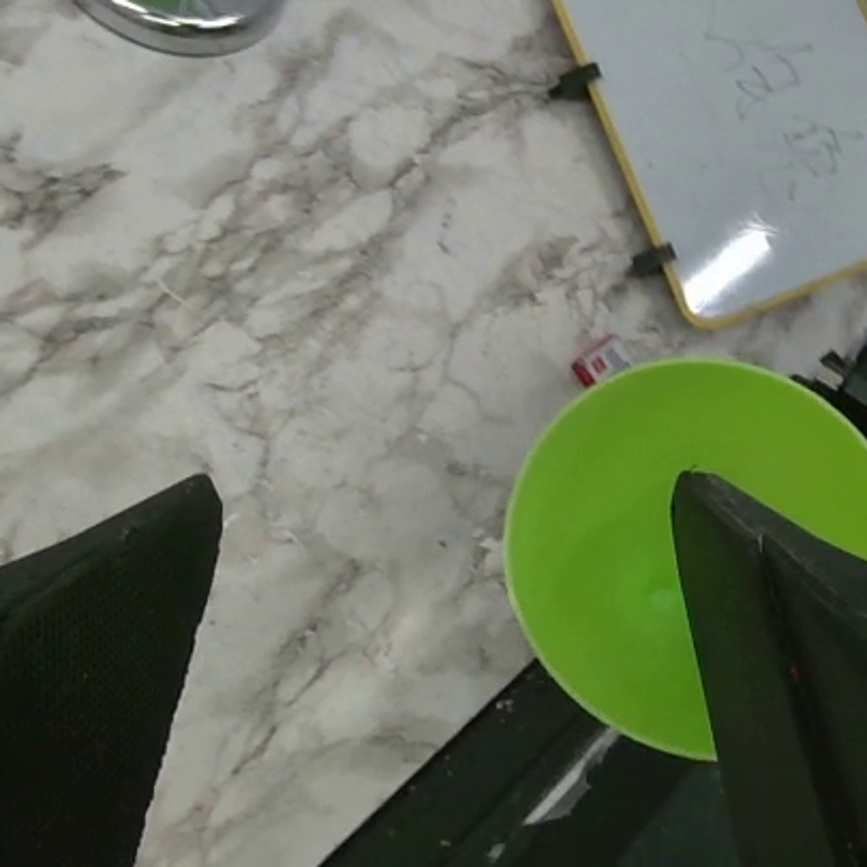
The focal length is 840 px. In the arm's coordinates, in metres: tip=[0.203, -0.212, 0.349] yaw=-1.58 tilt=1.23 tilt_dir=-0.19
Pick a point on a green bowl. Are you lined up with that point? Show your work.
Green bowl: at (596, 594)
Going straight down, the gripper lands at: (181, 601)
Offset right in the image ≈ 0.046 m
Offset up in the image ≈ -0.016 m
Image right, in the arm's axes = (cos(yaw), sin(yaw)) = (cos(-1.58), sin(-1.58)) = (-0.009, -1.000)
Image up, in the arm's axes = (-sin(yaw), cos(yaw)) = (1.000, -0.009)
Move = offset right × image right + offset up × image up = 0.046 × (-0.009, -1.000) + (-0.016) × (1.000, -0.009) = (-0.016, -0.046) m
New position = tip + move = (0.203, -0.212) + (-0.016, -0.046) = (0.187, -0.258) m
Length of the move = √((-0.016)² + (-0.046)²) = 0.049 m
Lined up (within 0.02 m)? 0.049 ≥ 0.02, so no
